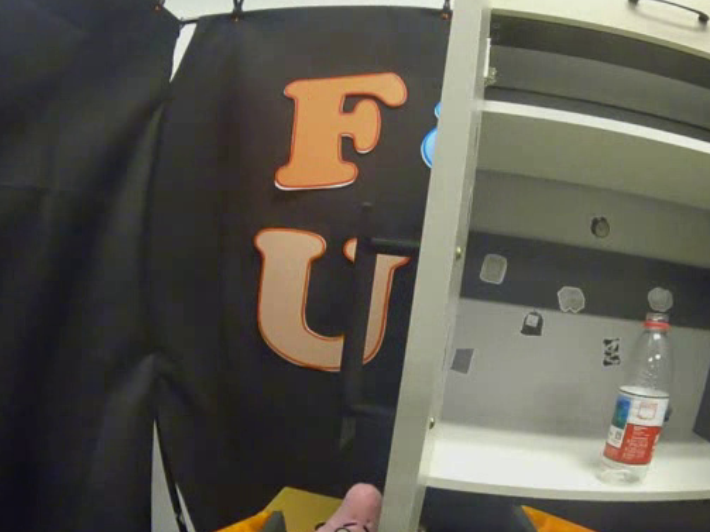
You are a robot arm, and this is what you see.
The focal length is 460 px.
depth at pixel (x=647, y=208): 615mm.
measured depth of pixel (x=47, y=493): 581mm.
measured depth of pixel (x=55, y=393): 646mm.
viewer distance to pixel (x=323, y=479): 889mm.
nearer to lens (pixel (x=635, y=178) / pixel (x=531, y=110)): Pixel (x=531, y=110).
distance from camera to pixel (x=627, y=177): 548mm.
